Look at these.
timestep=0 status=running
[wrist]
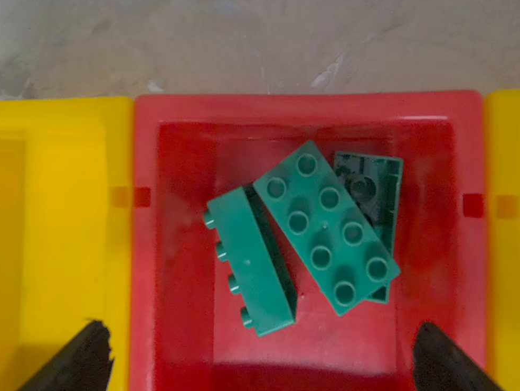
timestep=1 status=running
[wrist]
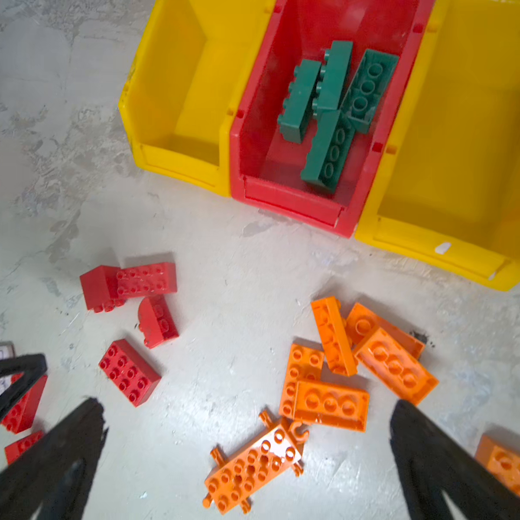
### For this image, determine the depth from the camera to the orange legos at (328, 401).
26.4 centimetres.

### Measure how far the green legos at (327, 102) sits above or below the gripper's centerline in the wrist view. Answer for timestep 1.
8.4 centimetres up.

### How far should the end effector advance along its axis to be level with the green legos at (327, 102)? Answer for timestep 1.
23.7 centimetres.

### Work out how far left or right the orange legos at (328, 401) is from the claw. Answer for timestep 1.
7.6 centimetres to the right.

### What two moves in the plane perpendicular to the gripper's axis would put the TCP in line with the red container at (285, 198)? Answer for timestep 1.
3.8 centimetres to the right / 1.1 centimetres up.

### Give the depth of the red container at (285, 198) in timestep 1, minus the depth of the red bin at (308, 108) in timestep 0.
14.4 centimetres.

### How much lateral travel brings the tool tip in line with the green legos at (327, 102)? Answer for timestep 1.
7.7 centimetres to the right.

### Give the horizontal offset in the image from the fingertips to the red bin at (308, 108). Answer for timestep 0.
1.8 centimetres to the right.

